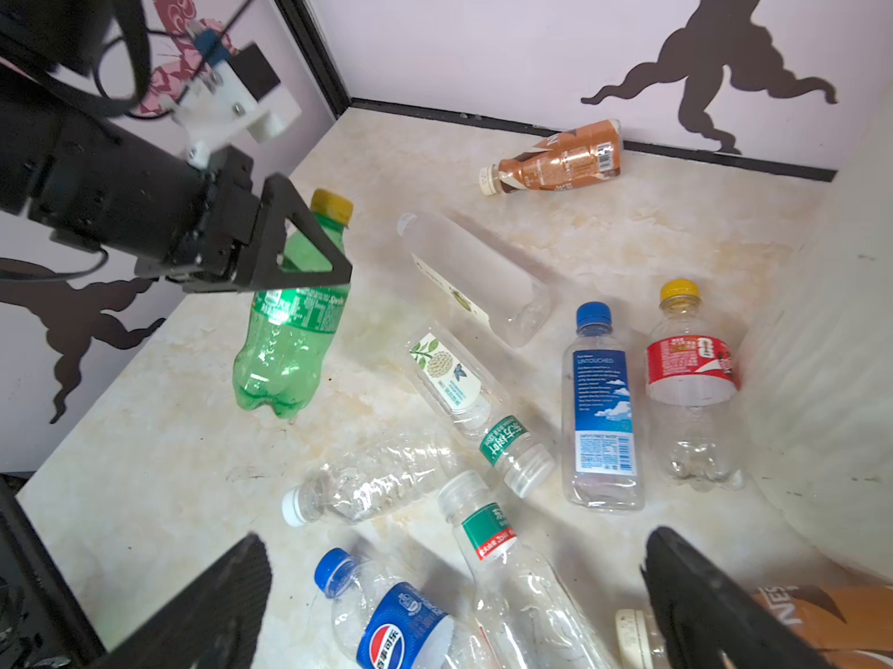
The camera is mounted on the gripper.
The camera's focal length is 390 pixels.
If the gripper slid straight sideways into the yellow cap located at 330,206, which side of the yellow cap located at 330,206, as the camera sees it, would not take the hit, right or left? left
Turn the photo upside down with a half-turn. Is the yellow cap located at 330,206 then to the right or left of the white bottle located at 504,314? right
